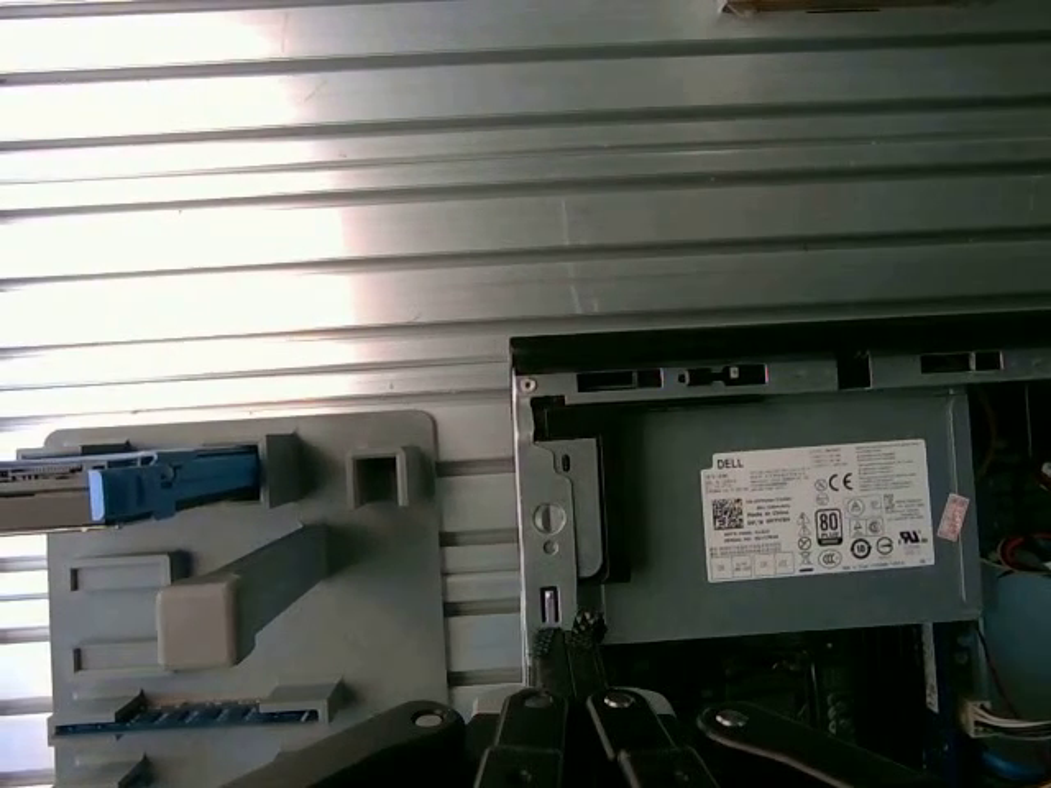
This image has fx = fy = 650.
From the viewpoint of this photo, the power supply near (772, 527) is 8.4 inches away.
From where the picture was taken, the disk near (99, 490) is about 8.0 inches away.
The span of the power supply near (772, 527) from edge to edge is 4.2 inches.
